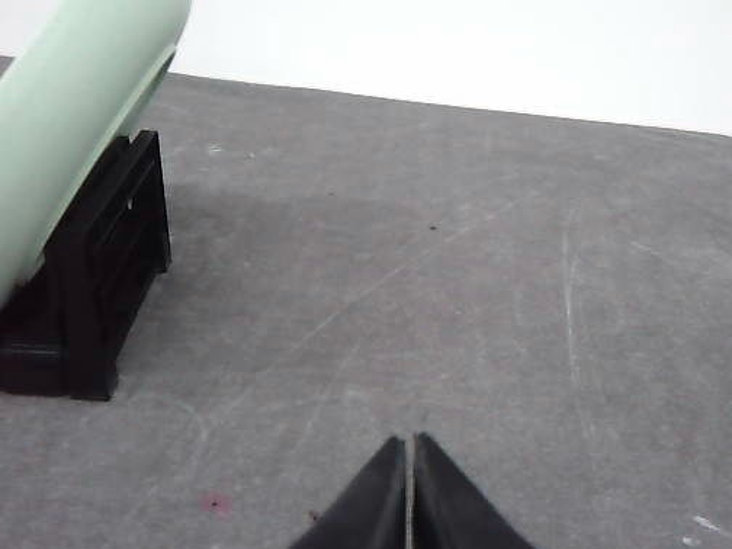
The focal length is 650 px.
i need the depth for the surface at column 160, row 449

Roughly 26.8 cm.

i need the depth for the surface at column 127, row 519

Roughly 23.8 cm.

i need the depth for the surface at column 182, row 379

Roughly 30.4 cm.

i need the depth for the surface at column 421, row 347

Roughly 33.7 cm.

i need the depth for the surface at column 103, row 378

Roughly 28.4 cm.

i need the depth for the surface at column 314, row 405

Roughly 29.5 cm.

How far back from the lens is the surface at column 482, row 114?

Roughly 68.9 cm.

